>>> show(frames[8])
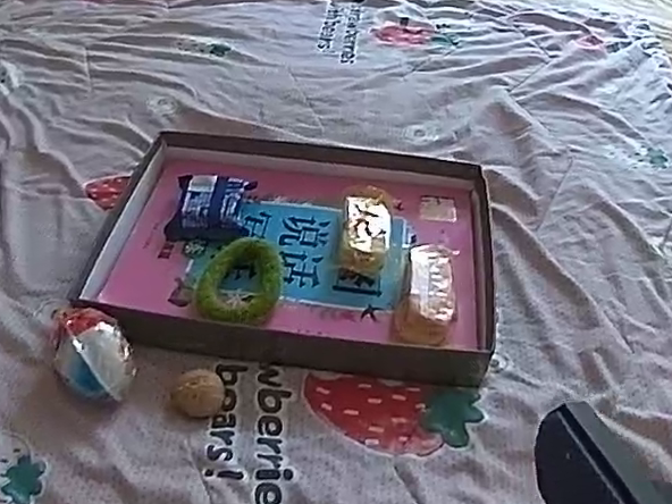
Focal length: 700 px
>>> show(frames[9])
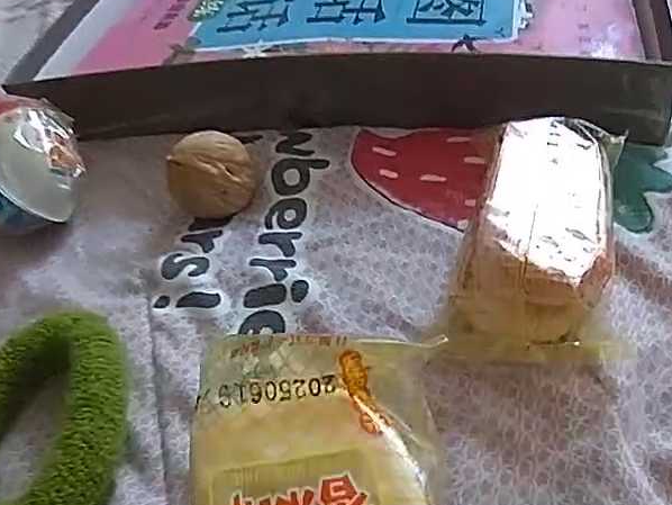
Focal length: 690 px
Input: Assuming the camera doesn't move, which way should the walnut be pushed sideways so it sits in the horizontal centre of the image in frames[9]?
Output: right
